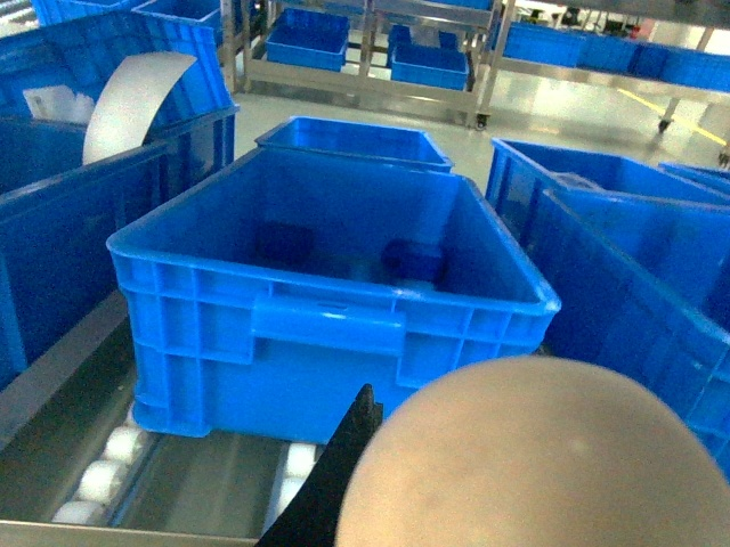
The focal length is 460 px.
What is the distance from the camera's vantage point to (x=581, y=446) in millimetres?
67

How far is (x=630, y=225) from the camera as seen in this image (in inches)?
26.86

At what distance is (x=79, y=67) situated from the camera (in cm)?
66.0

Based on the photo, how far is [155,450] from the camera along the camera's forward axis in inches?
15.49

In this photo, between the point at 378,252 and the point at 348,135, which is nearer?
the point at 378,252

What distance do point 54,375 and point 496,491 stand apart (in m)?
0.457

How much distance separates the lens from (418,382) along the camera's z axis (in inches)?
13.47

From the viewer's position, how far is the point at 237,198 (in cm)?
59.3

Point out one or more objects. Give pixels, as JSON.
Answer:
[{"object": "crate", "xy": [332, 286]}]

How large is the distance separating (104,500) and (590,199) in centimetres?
66.9

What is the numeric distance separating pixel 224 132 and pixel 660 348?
2.787 feet

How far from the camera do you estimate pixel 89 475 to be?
0.347 meters

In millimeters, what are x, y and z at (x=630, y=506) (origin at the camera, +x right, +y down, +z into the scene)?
(34, 30, 62)

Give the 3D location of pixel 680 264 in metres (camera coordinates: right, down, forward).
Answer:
(0.471, -0.030, 0.710)

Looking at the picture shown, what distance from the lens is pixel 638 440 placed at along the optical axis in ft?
0.227

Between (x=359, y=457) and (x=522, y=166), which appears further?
(x=522, y=166)

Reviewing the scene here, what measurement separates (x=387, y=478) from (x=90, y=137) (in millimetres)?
685

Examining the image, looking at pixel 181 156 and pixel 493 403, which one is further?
pixel 181 156
